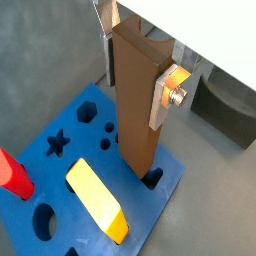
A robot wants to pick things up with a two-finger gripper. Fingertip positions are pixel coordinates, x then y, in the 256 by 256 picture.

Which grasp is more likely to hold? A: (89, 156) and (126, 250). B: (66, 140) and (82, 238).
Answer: A

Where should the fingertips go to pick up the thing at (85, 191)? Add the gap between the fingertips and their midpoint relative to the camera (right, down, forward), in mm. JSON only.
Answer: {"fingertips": [[83, 225], [114, 182]], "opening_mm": 43, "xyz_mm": [-26, 57, 161]}

